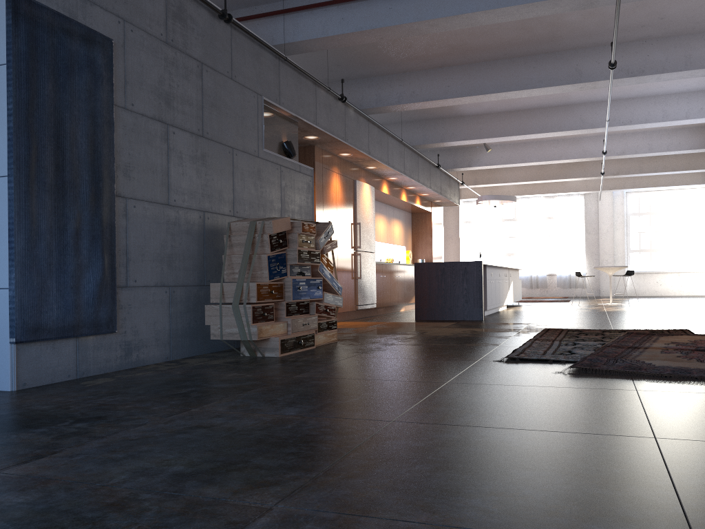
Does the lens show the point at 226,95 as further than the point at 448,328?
No

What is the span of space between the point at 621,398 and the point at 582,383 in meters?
0.49

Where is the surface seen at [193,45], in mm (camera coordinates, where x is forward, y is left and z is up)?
(5587, 1701, 2125)

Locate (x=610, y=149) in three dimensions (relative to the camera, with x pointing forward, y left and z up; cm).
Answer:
(1410, -536, 296)

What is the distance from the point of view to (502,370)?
14.2ft

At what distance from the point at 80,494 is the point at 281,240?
3.95 m

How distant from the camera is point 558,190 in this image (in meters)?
20.0

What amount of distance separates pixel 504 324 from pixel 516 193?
1249 cm

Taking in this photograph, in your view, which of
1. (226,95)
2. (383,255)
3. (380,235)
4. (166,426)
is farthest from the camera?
(383,255)

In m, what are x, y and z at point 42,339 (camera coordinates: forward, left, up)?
(3.97, 2.19, -0.40)

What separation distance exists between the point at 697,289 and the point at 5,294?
2203 cm

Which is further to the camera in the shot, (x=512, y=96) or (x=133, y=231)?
(x=512, y=96)

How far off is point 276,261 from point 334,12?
3.21 meters

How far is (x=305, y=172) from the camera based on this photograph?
7.74 meters

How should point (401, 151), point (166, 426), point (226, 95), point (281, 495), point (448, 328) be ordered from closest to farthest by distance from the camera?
point (281, 495), point (166, 426), point (226, 95), point (448, 328), point (401, 151)

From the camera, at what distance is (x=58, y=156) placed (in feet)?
13.5

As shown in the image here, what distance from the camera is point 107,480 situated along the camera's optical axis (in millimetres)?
2010

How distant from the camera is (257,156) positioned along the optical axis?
6634mm

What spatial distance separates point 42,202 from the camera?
3.98m

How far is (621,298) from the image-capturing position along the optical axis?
63.8ft

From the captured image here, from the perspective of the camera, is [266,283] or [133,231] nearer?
[133,231]

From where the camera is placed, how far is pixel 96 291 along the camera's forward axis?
4.37 metres

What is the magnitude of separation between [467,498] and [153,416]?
71.5 inches
